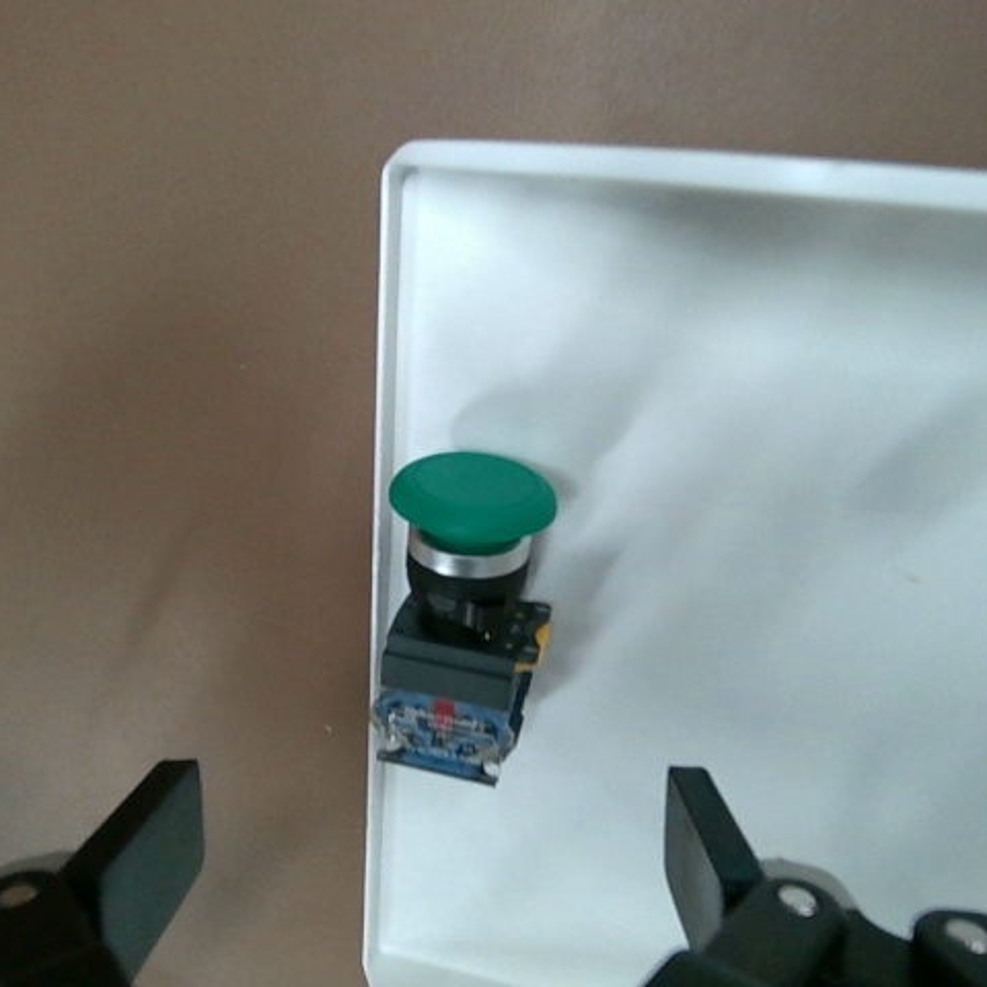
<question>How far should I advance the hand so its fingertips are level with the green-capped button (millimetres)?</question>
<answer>Approx. 20 millimetres.</answer>
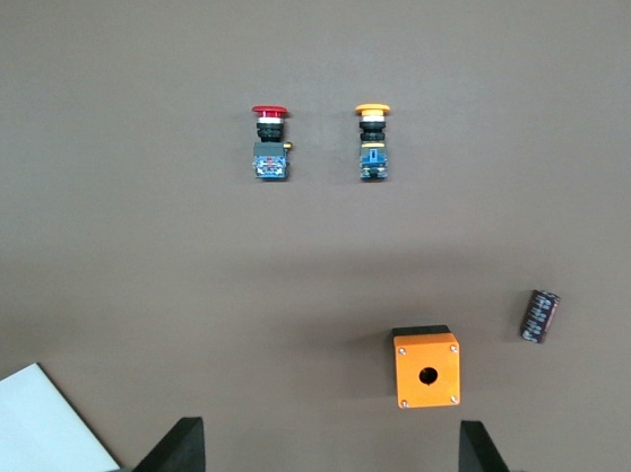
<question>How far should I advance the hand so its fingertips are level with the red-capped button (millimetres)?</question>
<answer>Approx. 335 millimetres.</answer>
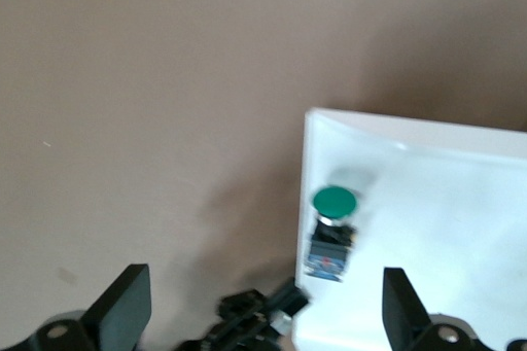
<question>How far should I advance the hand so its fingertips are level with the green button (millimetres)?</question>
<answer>Approx. 162 millimetres.</answer>
